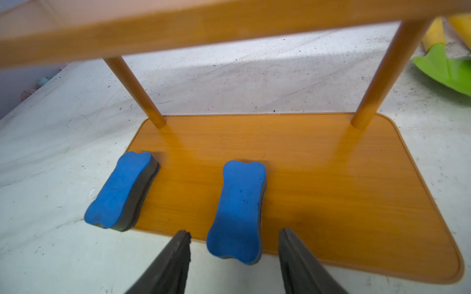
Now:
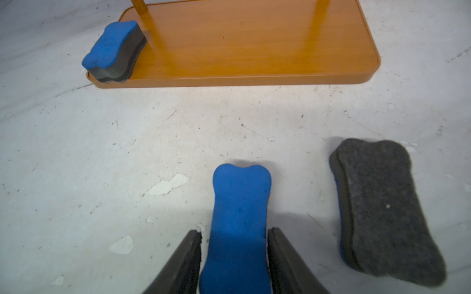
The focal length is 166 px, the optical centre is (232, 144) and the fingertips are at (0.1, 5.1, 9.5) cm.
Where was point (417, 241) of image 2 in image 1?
out of view
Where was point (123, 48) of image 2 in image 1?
[131, 195]
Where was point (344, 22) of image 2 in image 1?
[391, 175]
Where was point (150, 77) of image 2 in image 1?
[157, 228]
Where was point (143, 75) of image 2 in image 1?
[149, 224]
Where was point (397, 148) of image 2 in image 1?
out of view
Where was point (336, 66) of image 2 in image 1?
[395, 255]
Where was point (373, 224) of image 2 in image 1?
out of view
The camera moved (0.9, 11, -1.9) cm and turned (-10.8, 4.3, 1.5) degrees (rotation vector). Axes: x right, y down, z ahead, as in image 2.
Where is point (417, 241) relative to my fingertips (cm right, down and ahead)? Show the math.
Match in image 1: out of view, so can't triangulate
Depth by eye ≈ 8.4 cm
Right of the camera ≈ 9.4 cm
Down from the camera ≈ 4.6 cm
Offset = (right, down, depth) - fingertips = (9.4, 4.6, 8.4) - (0.1, 5.1, 9.5) = (9.3, -0.5, -1.1) cm
Would the fingertips close on that exact spot? no
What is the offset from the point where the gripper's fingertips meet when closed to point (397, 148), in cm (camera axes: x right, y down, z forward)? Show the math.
Match in image 1: out of view, so can't triangulate
Depth by eye ≈ 10.4 cm
Right of the camera = (x - centre x) * depth / focal length = (397 - 232) * 10.4 / 166 = 10.3 cm
Down from the camera = (y - centre y) * depth / focal length = (148 - 144) * 10.4 / 166 = 0.3 cm
Offset = (right, down, depth) - fingertips = (10.3, 0.3, 10.4) - (0.1, 5.1, 9.5) = (10.2, -4.8, 0.9) cm
Would the fingertips close on that exact spot? no
